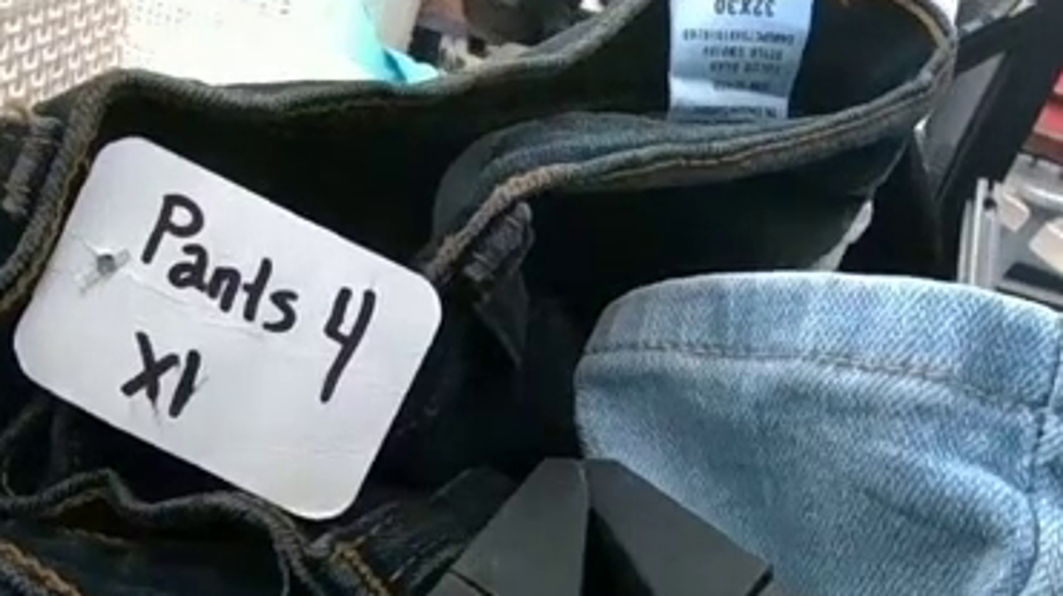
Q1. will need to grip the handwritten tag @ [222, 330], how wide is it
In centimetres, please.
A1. about 3.6 cm

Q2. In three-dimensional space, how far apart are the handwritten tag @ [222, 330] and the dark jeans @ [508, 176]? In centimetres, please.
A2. about 4.6 cm

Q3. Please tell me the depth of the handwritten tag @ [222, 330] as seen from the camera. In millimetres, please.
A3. about 125 mm

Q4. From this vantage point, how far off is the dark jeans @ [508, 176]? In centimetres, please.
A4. about 13.5 cm

